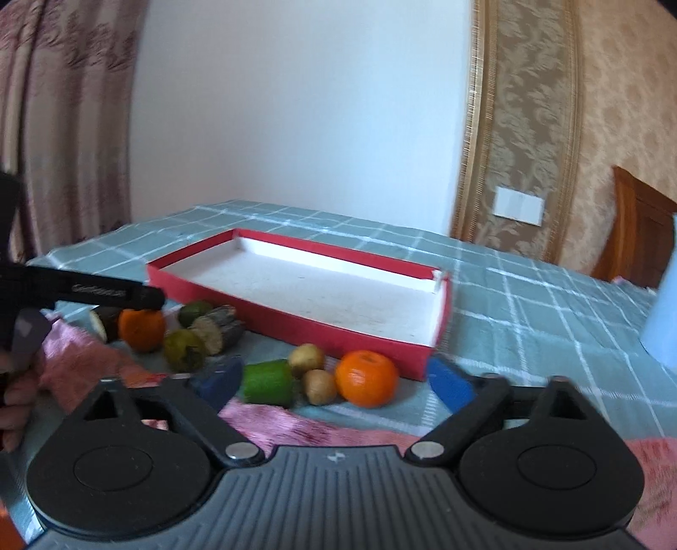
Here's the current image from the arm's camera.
Measured from the camera, the closer of the spot at pixel (x=197, y=128) and the spot at pixel (x=74, y=336) is the spot at pixel (x=74, y=336).
In the real scene, the spot at pixel (x=349, y=260) and the spot at pixel (x=144, y=106) are separated by 110.5 centimetres, point to point.
The distance separating the spot at pixel (x=360, y=334) and the spot at pixel (x=197, y=128) is roughly 104.5 centimetres.
From the lens, the spot at pixel (x=484, y=354) is about 28.6 centimetres away.
The 3D distance between the spot at pixel (x=484, y=354) and the spot at pixel (x=74, y=336) comes to 38.8 centimetres.
Of the spot at pixel (x=349, y=260) and the spot at pixel (x=360, y=334), the camera is closer to the spot at pixel (x=360, y=334).
Along the optical axis, the spot at pixel (x=144, y=106) is offset behind the spot at pixel (x=369, y=418) by 71.6 centimetres.
